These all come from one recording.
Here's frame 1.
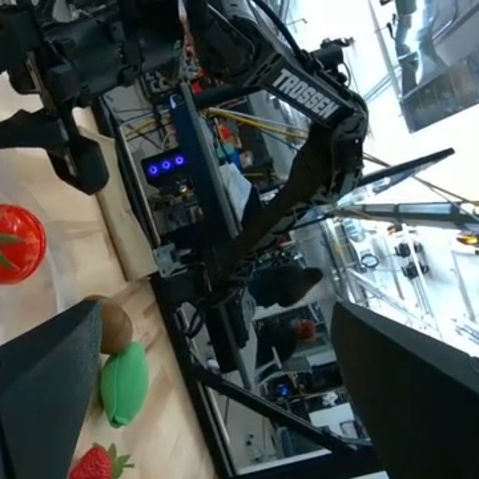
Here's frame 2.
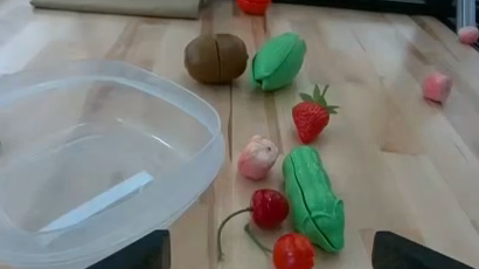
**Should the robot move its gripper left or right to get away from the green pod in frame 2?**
left

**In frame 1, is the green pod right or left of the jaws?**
left

